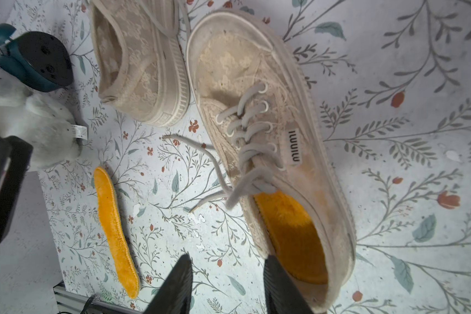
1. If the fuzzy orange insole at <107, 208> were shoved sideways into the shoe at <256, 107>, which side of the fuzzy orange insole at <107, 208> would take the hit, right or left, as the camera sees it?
Right
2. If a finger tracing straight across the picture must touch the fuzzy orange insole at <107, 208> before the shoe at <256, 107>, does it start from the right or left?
Left
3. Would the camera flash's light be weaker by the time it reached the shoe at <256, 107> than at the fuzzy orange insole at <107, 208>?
No
